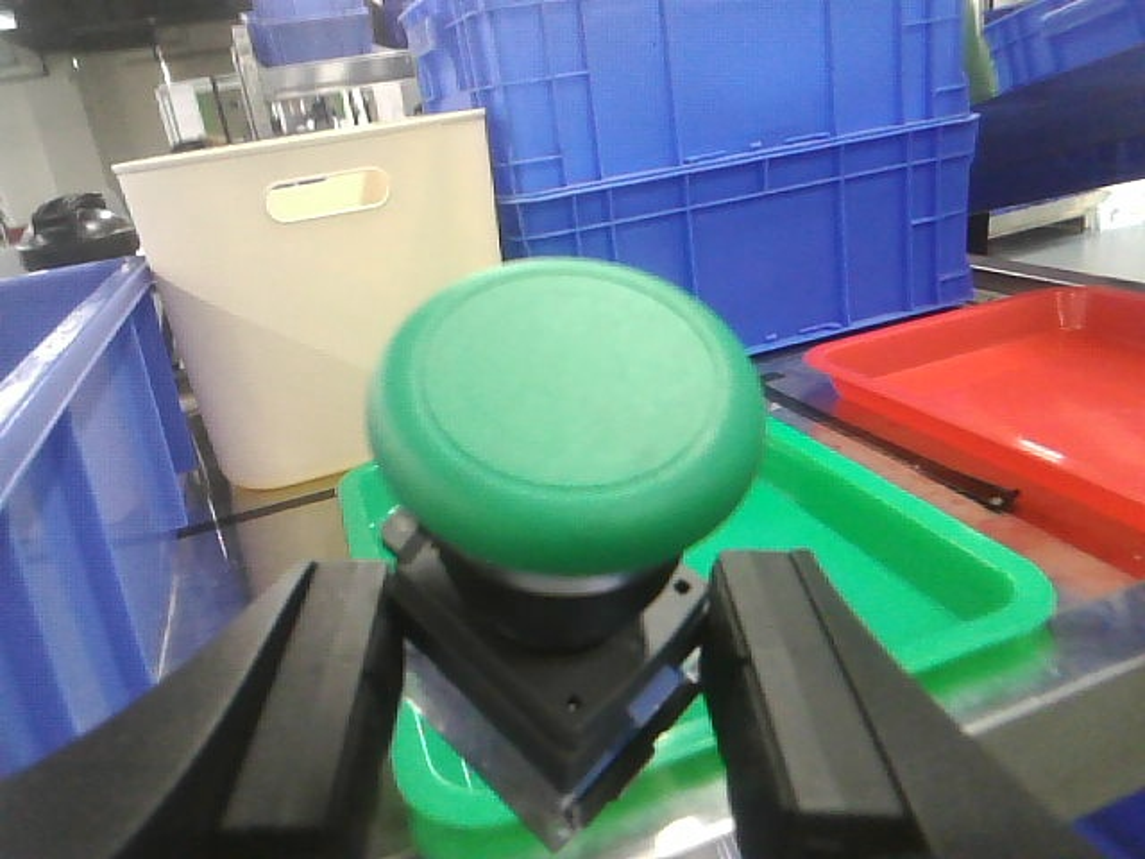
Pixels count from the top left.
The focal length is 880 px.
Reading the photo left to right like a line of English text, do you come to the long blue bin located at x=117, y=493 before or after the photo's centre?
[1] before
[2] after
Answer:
[1]
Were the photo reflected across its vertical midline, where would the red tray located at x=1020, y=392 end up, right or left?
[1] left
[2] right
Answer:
[1]
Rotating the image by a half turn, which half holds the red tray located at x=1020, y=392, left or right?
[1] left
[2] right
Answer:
[1]
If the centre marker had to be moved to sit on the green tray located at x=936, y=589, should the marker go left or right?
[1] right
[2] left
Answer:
[1]
